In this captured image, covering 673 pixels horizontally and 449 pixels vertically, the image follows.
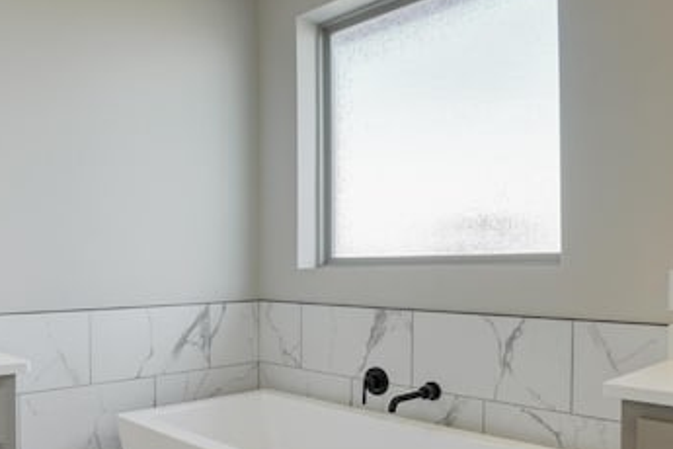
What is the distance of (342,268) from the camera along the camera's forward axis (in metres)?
2.87

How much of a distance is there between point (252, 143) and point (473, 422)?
1675 mm

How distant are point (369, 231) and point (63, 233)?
1358mm

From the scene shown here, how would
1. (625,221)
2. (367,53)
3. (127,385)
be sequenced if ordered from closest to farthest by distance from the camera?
(625,221)
(127,385)
(367,53)

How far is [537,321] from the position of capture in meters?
2.22

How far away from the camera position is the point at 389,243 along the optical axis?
2882 millimetres

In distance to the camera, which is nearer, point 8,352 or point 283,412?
point 8,352

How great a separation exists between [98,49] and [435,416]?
1986 millimetres

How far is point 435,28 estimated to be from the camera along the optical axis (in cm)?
281

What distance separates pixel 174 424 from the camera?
2416 millimetres

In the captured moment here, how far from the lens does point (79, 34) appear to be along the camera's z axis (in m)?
2.48

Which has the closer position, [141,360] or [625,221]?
[625,221]

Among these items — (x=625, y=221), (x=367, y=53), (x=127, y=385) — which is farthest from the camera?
(x=367, y=53)

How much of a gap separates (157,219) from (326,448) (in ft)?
3.97

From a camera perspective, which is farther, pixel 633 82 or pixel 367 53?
pixel 367 53

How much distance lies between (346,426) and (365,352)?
0.33 m

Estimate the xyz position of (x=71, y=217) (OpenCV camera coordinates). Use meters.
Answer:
(-1.06, -0.03, 2.40)

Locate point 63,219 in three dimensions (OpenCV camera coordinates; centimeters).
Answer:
(-108, -2, 237)

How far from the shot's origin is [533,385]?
2.19 m

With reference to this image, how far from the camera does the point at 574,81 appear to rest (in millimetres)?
2211

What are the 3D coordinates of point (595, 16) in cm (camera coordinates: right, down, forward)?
(79, -64, 218)

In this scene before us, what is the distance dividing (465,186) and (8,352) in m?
1.88

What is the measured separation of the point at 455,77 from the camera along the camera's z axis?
108 inches
